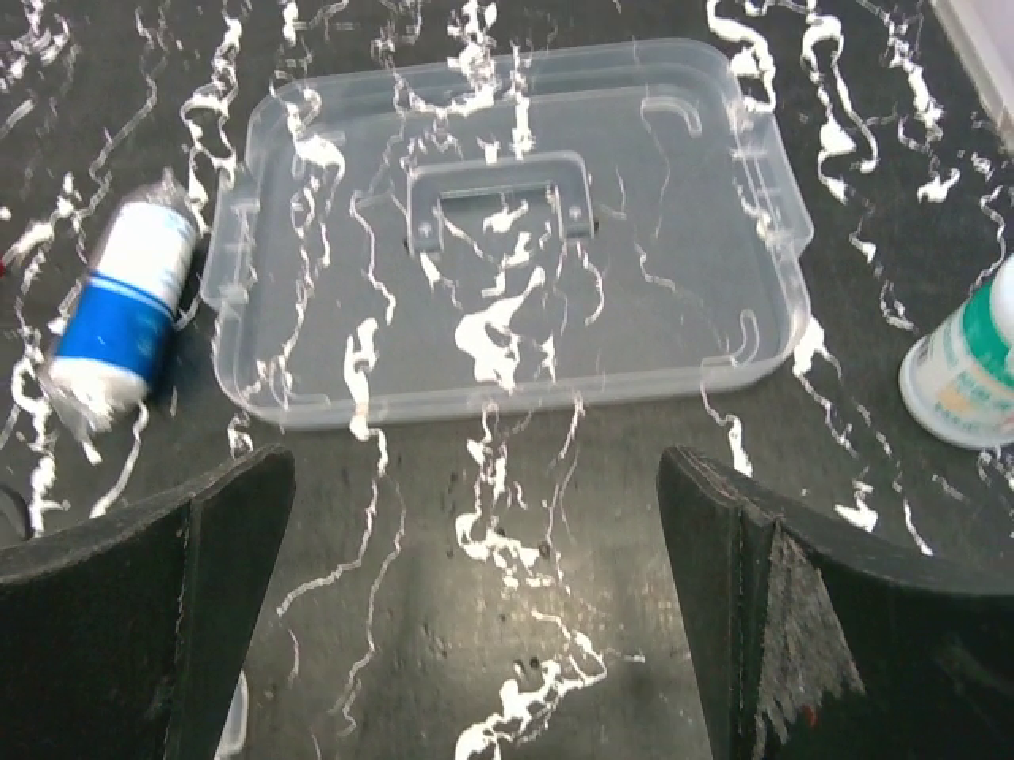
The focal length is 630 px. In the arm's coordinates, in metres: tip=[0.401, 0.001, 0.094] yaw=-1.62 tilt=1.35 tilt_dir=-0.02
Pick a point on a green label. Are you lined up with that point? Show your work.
Green label: pixel (987, 344)
Going straight down, the gripper lands at: (503, 535)
Gap right in the picture: about 0.150 m
Gap up in the picture: about 0.041 m
Picture right, in the arm's axes = (cos(yaw), sin(yaw)) = (cos(-1.62), sin(-1.62)) = (-0.049, -0.999)
Picture up, in the arm's axes = (-sin(yaw), cos(yaw)) = (0.999, -0.049)
Move = gap right * picture right + gap up * picture up = 0.150 * (-0.049, -0.999) + 0.041 * (0.999, -0.049) = (0.034, -0.152) m
Goal = tip + move = (0.401, 0.001) + (0.034, -0.152) = (0.435, -0.151) m
Distance to move = sqrt(0.034^2 + (-0.152)^2) = 0.156 m
Lined up (within 0.02 m)? 0.156 >= 0.02, so no
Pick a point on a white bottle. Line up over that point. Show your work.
White bottle: pixel (956, 379)
Going straight down, the gripper lands at: (503, 535)
Gap right in the picture: about 0.151 m
Gap up in the picture: about 0.039 m
Picture right, in the arm's axes = (cos(yaw), sin(yaw)) = (cos(-1.62), sin(-1.62)) = (-0.049, -0.999)
Picture up, in the arm's axes = (-sin(yaw), cos(yaw)) = (0.999, -0.049)
Move = gap right * picture right + gap up * picture up = 0.151 * (-0.049, -0.999) + 0.039 * (0.999, -0.049) = (0.032, -0.153) m
Goal = tip + move = (0.401, 0.001) + (0.032, -0.153) = (0.433, -0.152) m
Distance to move = sqrt(0.032^2 + (-0.153)^2) = 0.156 m
Lined up before moving (within 0.02 m)? 0.156 >= 0.02, so no
